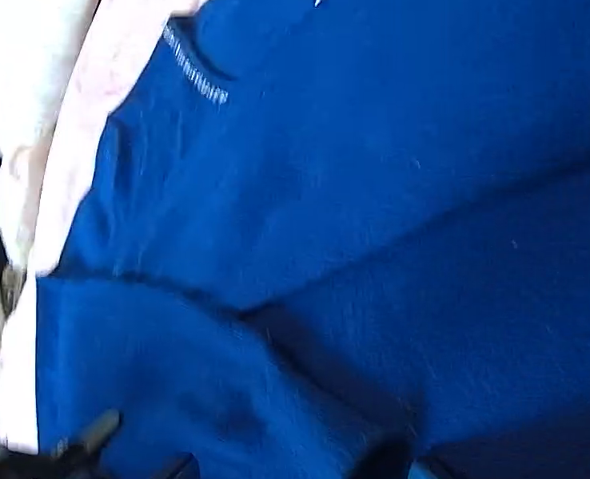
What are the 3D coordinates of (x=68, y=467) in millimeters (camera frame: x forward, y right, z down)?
(265, -114, 110)

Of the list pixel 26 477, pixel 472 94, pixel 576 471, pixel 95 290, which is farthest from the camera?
pixel 95 290

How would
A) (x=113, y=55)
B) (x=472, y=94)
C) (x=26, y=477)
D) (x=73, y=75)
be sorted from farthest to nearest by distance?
(x=73, y=75), (x=113, y=55), (x=26, y=477), (x=472, y=94)

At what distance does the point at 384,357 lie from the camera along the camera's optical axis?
0.173m

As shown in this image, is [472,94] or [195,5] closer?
[472,94]

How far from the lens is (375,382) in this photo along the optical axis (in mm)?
174

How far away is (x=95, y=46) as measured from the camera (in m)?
0.599

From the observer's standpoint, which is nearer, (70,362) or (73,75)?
(70,362)

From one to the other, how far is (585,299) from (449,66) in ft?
0.265

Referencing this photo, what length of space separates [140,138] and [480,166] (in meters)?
0.278

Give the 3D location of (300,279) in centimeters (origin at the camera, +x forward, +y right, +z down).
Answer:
(21.0, 0.2, 1.4)

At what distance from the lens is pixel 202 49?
34.3cm

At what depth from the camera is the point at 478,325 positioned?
0.493ft

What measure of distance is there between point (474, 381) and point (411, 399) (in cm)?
2.2

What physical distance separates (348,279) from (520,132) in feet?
0.245

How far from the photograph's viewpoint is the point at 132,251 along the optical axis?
33.7cm

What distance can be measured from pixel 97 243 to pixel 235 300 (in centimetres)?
20.1

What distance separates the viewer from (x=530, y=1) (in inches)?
5.84

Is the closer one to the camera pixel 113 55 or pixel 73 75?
pixel 113 55

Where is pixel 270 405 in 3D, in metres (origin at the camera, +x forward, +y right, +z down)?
(0.192, -0.008, 0.055)

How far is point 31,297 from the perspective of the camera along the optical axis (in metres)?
0.608

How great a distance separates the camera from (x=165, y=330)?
27.3 cm

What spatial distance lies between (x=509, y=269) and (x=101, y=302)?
263 millimetres
